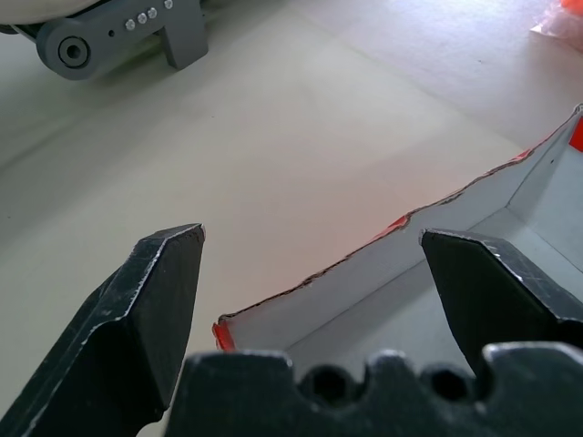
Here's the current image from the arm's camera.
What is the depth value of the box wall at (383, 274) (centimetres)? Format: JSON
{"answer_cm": 18.0}
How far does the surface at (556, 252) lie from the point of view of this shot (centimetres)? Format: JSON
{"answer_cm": 20.4}
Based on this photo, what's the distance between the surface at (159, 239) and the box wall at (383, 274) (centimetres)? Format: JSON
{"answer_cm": 13.0}
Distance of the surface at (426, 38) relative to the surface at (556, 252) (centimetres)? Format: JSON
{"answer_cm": 23.2}
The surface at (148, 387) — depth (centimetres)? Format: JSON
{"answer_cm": 6.3}
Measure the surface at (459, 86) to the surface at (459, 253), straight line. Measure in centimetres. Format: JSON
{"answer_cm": 26.2}
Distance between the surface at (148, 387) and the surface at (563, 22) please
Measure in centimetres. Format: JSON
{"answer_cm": 39.3}
